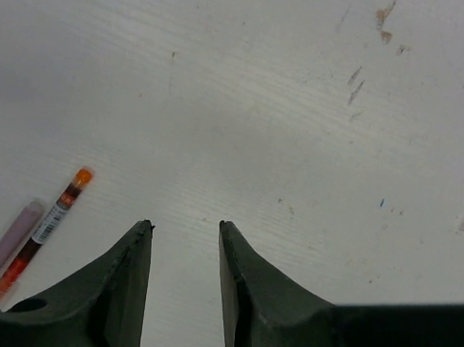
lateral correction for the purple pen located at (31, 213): left
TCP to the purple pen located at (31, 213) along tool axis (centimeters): 6.0
